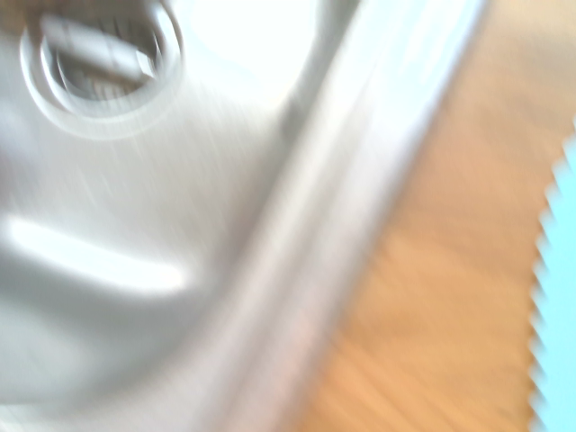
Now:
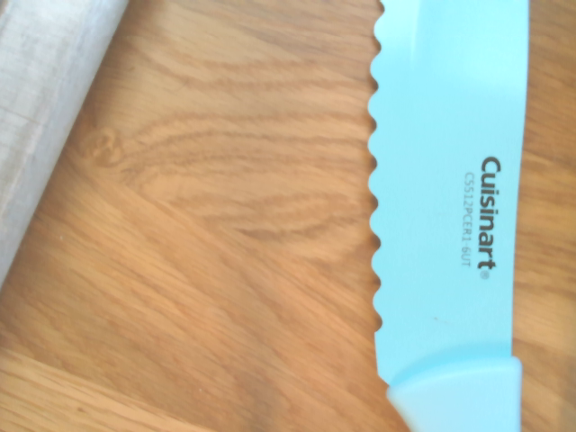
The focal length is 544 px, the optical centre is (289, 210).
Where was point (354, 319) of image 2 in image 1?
out of view
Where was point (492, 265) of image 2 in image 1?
out of view
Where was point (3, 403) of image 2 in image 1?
out of view
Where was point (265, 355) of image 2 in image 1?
out of view
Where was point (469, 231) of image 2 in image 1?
out of view
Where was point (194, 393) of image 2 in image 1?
out of view
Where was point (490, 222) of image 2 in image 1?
out of view
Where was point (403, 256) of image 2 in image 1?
out of view
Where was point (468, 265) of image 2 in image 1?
out of view
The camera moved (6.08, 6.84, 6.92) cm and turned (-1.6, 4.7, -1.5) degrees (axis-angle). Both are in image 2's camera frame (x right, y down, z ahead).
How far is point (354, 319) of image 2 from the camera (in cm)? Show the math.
Same point in image 1: out of view, so can't triangulate
Depth by eye ≈ 14.6 cm
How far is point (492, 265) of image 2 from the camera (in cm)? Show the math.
Same point in image 1: out of view, so can't triangulate
Depth by eye ≈ 14.4 cm
